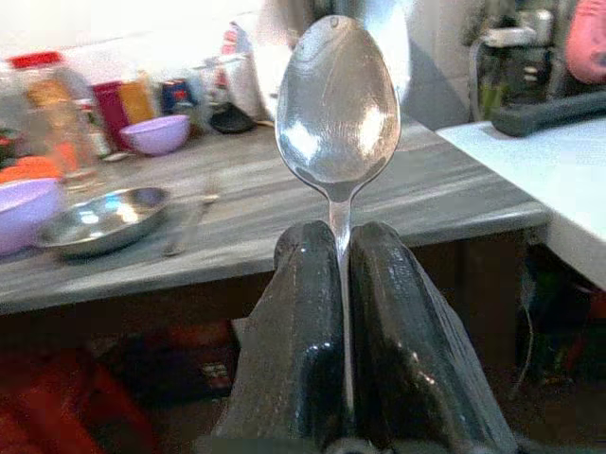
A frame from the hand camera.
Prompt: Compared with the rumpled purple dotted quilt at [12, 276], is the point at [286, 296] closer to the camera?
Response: not in the image

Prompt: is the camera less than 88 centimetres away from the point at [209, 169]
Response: yes

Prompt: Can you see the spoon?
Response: yes

